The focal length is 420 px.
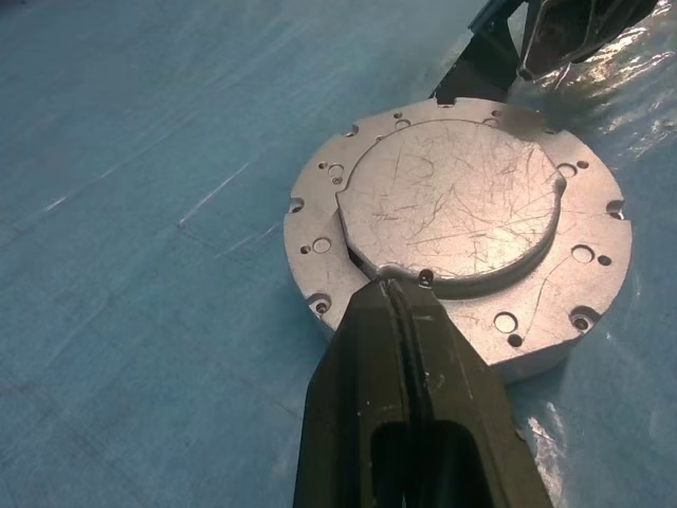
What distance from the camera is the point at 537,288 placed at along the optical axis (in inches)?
4.16

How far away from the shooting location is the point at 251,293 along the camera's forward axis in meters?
0.154

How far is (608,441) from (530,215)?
6.7 cm

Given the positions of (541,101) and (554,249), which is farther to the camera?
(541,101)

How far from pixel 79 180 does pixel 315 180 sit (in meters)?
0.143

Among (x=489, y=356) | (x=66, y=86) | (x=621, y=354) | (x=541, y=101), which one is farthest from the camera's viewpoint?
(x=66, y=86)

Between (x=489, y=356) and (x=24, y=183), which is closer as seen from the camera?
(x=489, y=356)

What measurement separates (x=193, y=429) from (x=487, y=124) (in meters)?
0.136

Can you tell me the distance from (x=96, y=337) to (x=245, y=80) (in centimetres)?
16.5

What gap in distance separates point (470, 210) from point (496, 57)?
0.104 m

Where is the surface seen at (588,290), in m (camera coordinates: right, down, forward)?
(0.063, 0.009, 0.104)

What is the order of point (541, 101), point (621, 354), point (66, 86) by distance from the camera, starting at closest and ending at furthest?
point (621, 354), point (541, 101), point (66, 86)

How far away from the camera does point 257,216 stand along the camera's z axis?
0.177 meters

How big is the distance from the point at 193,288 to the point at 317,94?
0.128 metres

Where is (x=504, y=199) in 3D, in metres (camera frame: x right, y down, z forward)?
(0.046, -0.016, 0.117)

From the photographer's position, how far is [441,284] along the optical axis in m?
0.106

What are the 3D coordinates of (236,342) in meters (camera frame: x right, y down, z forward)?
(-0.036, 0.030, 0.143)

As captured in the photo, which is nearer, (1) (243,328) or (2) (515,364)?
(2) (515,364)

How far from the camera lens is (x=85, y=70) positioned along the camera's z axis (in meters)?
0.279

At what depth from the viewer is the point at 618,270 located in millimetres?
106

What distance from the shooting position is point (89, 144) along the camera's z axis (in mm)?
225

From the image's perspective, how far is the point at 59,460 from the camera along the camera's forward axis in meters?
0.129

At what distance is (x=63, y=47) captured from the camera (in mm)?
307
